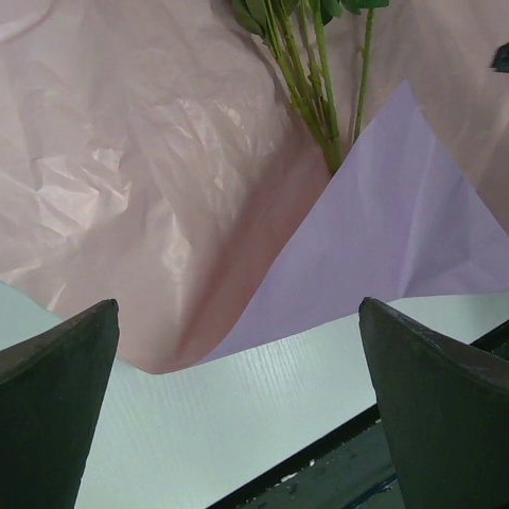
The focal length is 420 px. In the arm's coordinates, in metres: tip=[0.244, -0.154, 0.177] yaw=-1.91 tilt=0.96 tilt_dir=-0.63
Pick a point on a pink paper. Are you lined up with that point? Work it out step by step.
Pink paper: pixel (99, 148)
Spot straight below the gripper: (156, 286)
Gap right in the image: about -0.040 m
Gap up in the image: about 0.093 m
Image right, in the arm's axes = (cos(yaw), sin(yaw)) = (cos(-1.91), sin(-1.91)) = (-0.333, -0.943)
Image up, in the arm's axes = (-sin(yaw), cos(yaw)) = (0.943, -0.333)
Move = gap right * image right + gap up * image up = -0.040 * (-0.333, -0.943) + 0.093 * (0.943, -0.333) = (0.101, 0.007) m
Target = tip + move = (0.244, -0.154) + (0.101, 0.007) = (0.345, -0.147) m
Distance to move = sqrt(0.101^2 + 0.007^2) = 0.101 m
Lined up (within 0.02 m)? 0.101 >= 0.02, so no
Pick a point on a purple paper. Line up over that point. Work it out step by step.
Purple paper: pixel (399, 228)
Spot straight below the gripper: (156, 286)
Gap right in the image: about 0.207 m
Gap up in the image: about 0.047 m
Image right, in the arm's axes = (cos(yaw), sin(yaw)) = (cos(-1.91), sin(-1.91)) = (-0.333, -0.943)
Image up, in the arm's axes = (-sin(yaw), cos(yaw)) = (0.943, -0.333)
Move = gap right * image right + gap up * image up = 0.207 * (-0.333, -0.943) + 0.047 * (0.943, -0.333) = (-0.025, -0.211) m
Target = tip + move = (0.244, -0.154) + (-0.025, -0.211) = (0.219, -0.365) m
Distance to move = sqrt((-0.025)^2 + (-0.211)^2) = 0.212 m
Already lined up (within 0.02 m)? 0.212 >= 0.02, so no
